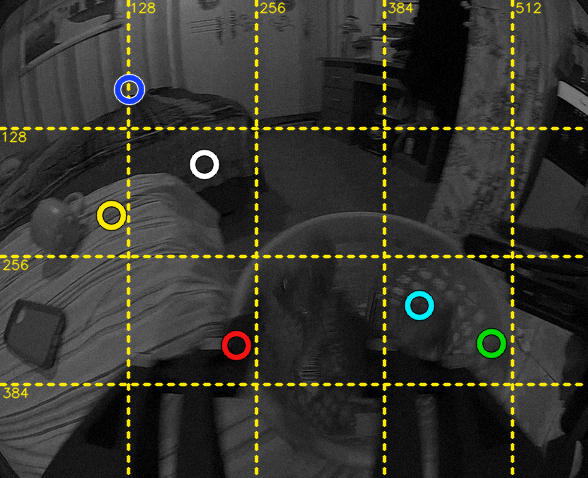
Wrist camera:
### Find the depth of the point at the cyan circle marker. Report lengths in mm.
around 283 mm

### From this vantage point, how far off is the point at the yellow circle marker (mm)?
around 285 mm

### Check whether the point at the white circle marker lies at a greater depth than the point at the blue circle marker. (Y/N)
N

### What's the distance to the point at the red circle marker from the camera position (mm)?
around 80 mm

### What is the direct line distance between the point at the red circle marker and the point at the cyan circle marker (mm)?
around 279 mm

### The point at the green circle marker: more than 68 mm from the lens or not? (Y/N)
Y

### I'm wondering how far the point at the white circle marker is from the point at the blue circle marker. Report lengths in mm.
around 2105 mm

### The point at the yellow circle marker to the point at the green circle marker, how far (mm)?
around 487 mm

